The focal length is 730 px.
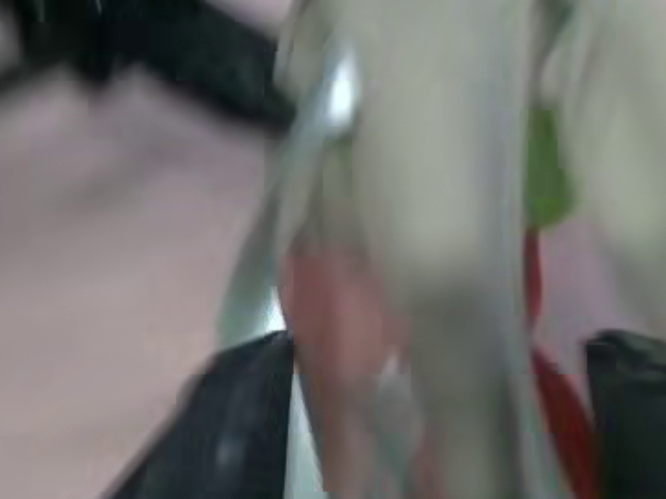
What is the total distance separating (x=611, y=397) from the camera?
0.271ft

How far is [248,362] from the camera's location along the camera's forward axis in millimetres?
85

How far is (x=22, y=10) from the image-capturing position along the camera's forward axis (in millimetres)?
208

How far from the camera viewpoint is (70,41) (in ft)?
0.70

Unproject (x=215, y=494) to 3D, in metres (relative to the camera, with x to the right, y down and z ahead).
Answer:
(-0.011, 0.022, 0.065)

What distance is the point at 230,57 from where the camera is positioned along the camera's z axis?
210 mm

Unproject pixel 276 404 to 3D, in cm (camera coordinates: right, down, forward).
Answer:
(-0.6, 1.7, 7.9)

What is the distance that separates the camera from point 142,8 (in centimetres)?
21.3

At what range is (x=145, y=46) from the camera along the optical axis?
0.694ft

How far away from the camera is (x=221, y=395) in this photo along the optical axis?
0.08 m

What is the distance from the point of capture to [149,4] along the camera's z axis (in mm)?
214
